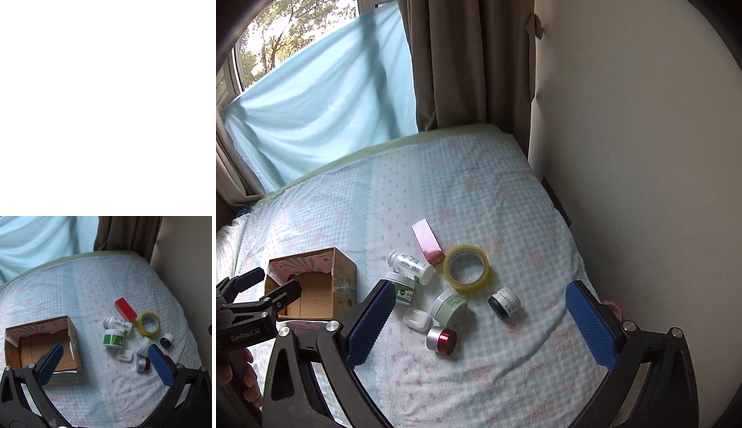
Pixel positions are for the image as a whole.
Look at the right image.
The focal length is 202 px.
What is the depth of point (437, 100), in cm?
64.2
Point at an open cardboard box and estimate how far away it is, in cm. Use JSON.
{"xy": [342, 273], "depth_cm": 37.2}
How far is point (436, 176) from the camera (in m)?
0.592
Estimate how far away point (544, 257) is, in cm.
43.6
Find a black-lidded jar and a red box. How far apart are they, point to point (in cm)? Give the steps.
Black-lidded jar: pixel (506, 303), depth ≈ 34.5 cm
Red box: pixel (428, 243), depth ≈ 43.3 cm
Difference across the image ≈ 18.8 cm
Depth difference = 43.3 - 34.5 = 8.8 cm
Straight-line distance = √(difference across the image² + depth difference²) = √(18.8² + 8.8²) = 20.8 cm
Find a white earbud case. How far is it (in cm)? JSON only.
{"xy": [417, 319], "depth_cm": 36.7}
